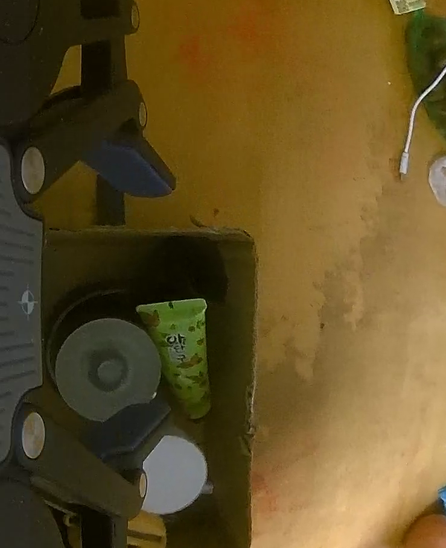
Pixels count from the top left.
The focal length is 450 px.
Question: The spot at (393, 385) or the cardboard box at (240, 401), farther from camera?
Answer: the spot at (393, 385)

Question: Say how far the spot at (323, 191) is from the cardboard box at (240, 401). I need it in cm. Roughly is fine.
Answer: 16 centimetres

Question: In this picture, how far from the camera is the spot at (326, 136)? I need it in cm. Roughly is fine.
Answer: 31 centimetres

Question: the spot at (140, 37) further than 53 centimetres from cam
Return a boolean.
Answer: false

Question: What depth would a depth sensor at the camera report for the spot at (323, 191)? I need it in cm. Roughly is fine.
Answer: 32 centimetres

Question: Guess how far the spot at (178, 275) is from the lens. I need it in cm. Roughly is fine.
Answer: 28 centimetres

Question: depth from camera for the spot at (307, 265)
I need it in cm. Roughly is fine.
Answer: 32 centimetres

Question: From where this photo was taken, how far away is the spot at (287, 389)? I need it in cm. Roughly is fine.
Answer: 32 centimetres

